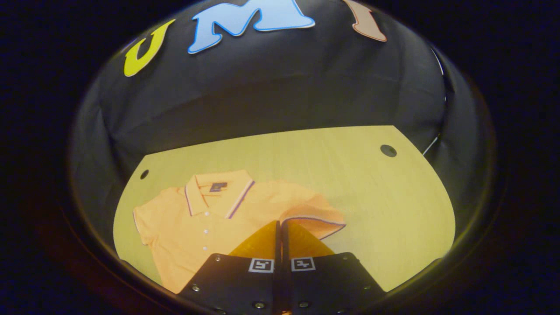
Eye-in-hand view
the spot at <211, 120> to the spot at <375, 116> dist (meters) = 0.559
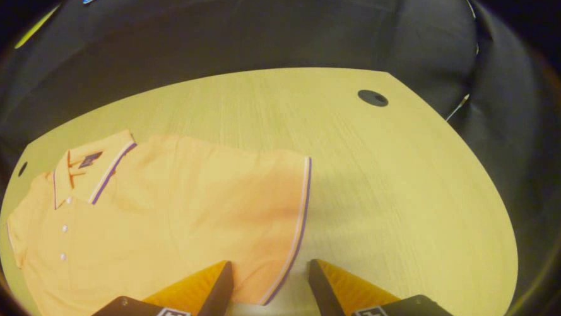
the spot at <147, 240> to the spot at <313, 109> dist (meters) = 0.246
